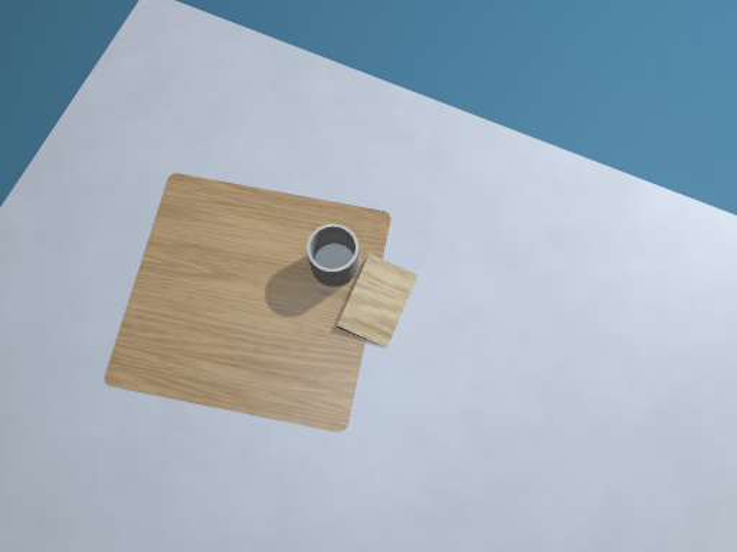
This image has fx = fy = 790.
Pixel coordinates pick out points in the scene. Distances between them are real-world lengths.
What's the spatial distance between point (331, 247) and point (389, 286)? 3.3 inches
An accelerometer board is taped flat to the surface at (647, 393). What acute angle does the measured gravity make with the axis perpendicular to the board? 0 deg
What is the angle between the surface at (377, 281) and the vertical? 81 deg
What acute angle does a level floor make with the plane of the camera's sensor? 20 deg
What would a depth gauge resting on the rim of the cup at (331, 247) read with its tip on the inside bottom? 1.9 inches
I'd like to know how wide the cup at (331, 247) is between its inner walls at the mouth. 2.0 inches
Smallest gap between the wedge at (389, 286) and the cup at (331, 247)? 0.2 inches
